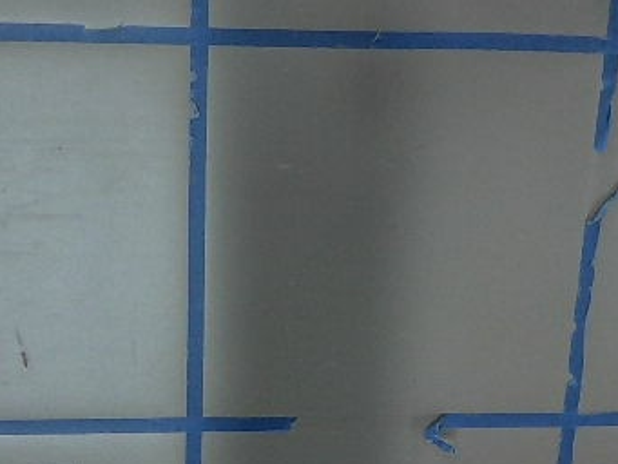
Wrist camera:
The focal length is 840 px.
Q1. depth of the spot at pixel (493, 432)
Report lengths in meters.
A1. 0.554

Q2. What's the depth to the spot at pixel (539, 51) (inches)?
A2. 19.3

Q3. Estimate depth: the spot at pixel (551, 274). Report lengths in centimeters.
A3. 53.0

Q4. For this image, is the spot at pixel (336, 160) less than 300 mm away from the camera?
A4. no

